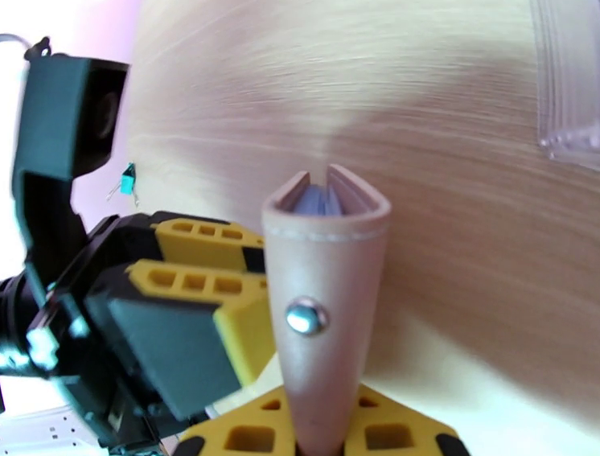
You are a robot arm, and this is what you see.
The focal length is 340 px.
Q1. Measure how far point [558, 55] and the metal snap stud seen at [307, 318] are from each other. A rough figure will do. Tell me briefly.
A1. roughly 9 cm

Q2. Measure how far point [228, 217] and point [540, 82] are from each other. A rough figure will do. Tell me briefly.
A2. roughly 18 cm

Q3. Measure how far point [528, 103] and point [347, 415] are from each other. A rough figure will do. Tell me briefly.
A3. roughly 9 cm

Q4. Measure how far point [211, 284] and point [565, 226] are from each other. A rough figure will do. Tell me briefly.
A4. roughly 11 cm

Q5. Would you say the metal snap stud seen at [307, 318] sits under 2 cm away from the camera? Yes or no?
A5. No.

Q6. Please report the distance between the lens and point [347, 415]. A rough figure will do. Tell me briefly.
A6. 6 cm or so.

